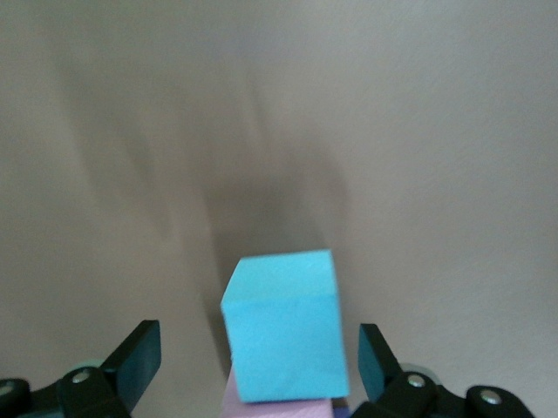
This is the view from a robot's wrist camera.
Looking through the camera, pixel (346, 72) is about 0.188 metres away.
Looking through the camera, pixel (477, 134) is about 0.186 metres away.
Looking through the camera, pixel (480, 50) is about 0.175 metres away.
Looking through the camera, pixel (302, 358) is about 0.168 metres away.
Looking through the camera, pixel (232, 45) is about 0.193 metres away.
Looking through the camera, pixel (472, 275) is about 0.207 metres away.
